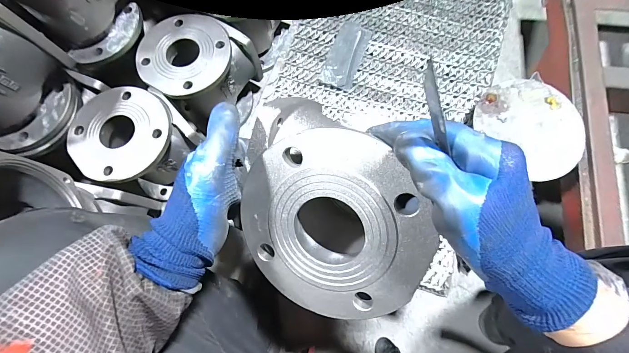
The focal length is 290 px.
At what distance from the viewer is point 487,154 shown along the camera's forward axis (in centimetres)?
17.9

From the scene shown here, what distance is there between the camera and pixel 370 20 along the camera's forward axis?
559 mm

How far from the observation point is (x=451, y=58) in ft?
1.764

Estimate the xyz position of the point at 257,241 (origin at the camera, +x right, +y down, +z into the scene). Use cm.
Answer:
(-5.6, 6.4, 28.9)

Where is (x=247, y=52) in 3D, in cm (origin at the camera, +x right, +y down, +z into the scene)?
(-13.8, -25.6, 60.4)

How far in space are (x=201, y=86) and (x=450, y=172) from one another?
0.493m

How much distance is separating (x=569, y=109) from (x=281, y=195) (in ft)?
1.588

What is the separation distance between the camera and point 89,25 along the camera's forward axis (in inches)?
19.76

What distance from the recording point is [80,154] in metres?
0.508

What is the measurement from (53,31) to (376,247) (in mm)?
637

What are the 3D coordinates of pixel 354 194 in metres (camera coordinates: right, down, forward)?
(0.033, 0.015, 0.241)

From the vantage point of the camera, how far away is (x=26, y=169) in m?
0.394

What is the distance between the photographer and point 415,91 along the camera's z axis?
0.526m

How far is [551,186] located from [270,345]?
0.670 metres

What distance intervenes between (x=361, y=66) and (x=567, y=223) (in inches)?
19.24

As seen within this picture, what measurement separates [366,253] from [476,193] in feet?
0.361

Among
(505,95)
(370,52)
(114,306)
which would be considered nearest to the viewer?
(114,306)

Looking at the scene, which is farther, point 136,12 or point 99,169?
point 136,12

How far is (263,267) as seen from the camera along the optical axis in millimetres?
296

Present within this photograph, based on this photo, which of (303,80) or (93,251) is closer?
(93,251)

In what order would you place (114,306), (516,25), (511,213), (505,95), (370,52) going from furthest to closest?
(516,25)
(370,52)
(505,95)
(114,306)
(511,213)

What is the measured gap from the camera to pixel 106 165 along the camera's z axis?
505mm

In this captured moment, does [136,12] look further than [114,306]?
Yes
